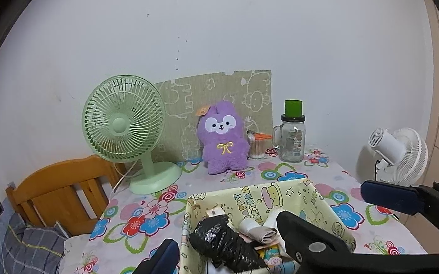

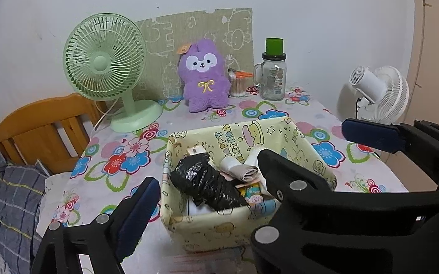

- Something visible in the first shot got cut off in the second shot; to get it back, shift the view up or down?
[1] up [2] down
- 1
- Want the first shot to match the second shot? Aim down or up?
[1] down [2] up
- 1
